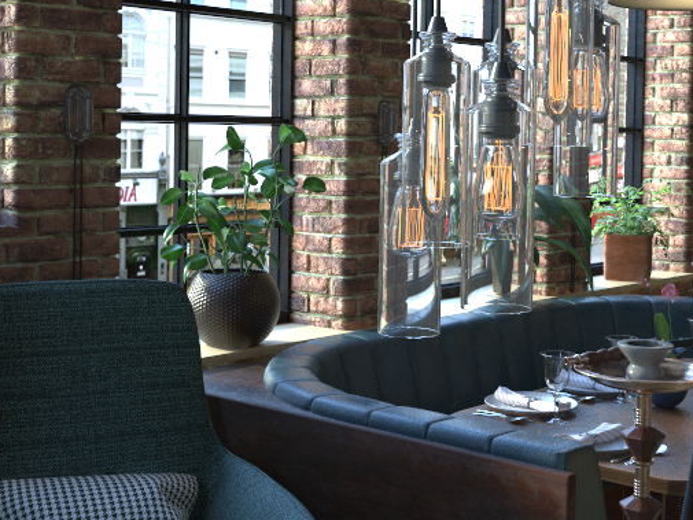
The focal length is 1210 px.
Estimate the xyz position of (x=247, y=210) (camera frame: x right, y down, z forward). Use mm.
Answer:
(-300, -151, 3680)

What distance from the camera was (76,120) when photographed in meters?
3.03

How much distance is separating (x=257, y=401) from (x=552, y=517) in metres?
0.89

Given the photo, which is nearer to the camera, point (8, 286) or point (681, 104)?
point (8, 286)

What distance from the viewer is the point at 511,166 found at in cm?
126

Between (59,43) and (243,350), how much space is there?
1.06m

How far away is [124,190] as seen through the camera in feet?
11.8

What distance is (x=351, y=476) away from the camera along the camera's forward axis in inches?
110

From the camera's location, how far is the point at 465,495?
259 centimetres

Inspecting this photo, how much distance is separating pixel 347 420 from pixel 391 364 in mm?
1007

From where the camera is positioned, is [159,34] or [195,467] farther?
[159,34]

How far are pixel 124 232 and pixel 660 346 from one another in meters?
2.37

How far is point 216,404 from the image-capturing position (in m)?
3.10

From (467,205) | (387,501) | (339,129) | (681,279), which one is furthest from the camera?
(681,279)

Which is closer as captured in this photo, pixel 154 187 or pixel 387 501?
pixel 387 501

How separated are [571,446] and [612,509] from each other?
5.78ft

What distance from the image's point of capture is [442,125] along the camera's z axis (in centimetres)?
137

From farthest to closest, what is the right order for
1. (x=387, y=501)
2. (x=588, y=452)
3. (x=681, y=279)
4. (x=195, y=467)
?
(x=681, y=279), (x=195, y=467), (x=387, y=501), (x=588, y=452)

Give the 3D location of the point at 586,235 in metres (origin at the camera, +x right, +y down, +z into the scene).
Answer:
(0.93, -0.10, 4.69)

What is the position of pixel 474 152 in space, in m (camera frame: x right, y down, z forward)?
(0.14, -0.11, 1.28)

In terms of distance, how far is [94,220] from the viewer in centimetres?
316

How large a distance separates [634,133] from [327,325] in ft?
8.23

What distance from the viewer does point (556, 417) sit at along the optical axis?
3.40m
